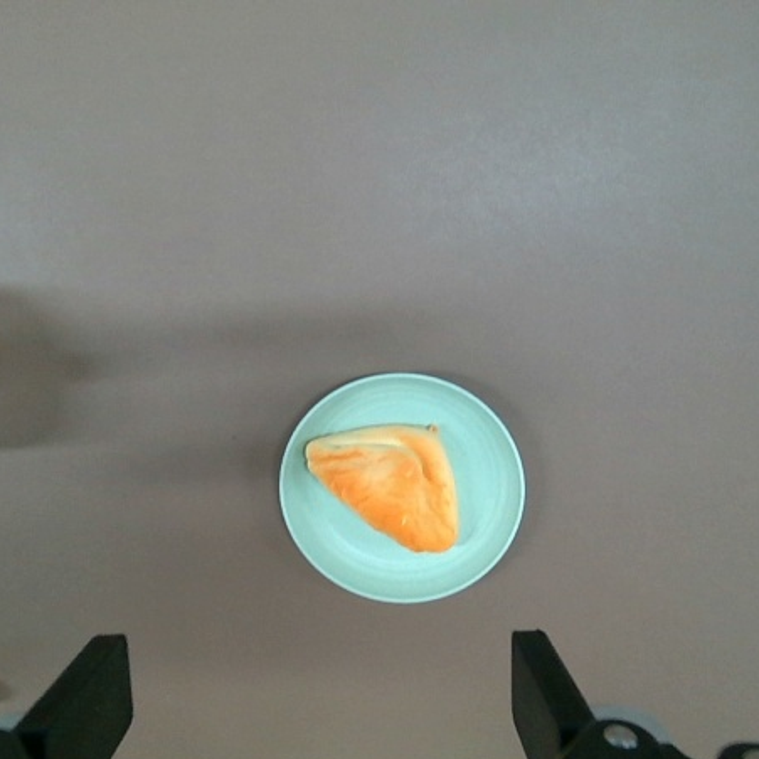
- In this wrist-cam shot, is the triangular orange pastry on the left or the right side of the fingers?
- Right.
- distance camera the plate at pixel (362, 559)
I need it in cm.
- 55.8 centimeters.
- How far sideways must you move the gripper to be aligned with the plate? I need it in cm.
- Right by 0.3 centimeters.
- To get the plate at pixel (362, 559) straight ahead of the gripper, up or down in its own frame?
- Down.
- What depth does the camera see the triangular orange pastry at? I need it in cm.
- 50.3 centimeters.
